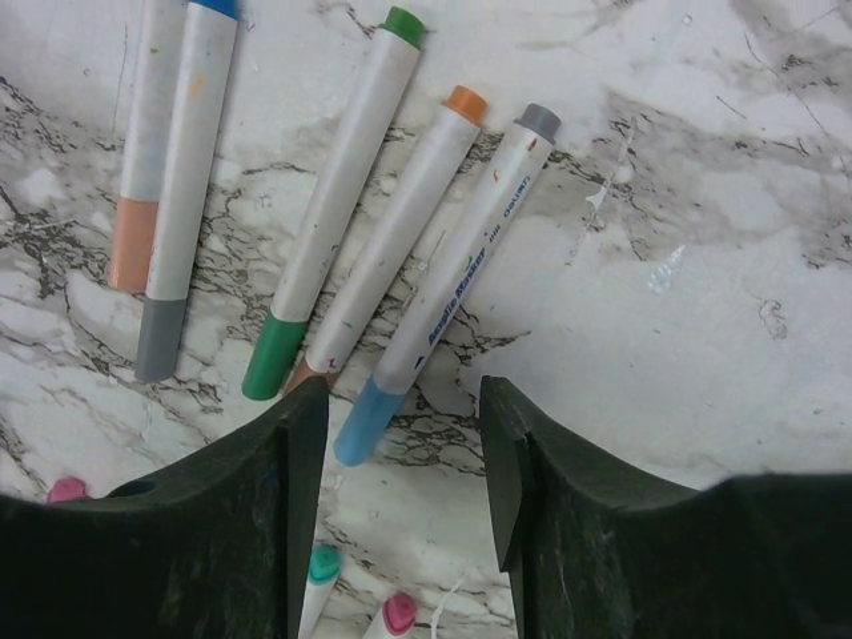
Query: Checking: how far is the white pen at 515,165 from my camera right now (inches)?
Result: 5.4 inches
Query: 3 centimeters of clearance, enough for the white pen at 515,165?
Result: Yes
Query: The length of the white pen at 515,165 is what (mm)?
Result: 121 millimeters
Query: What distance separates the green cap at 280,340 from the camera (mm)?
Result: 163 millimeters
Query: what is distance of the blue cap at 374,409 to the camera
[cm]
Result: 16.4 centimeters
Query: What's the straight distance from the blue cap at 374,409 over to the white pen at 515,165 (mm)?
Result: 83 millimeters
